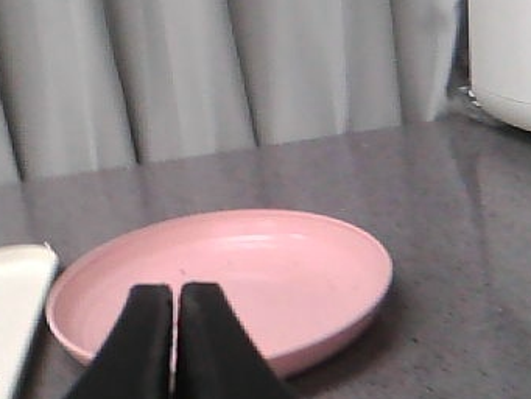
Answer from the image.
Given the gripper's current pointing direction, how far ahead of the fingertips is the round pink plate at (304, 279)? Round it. 0.32 m
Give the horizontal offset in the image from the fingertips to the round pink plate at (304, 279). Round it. Right 0.08 m
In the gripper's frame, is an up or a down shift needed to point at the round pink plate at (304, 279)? Down
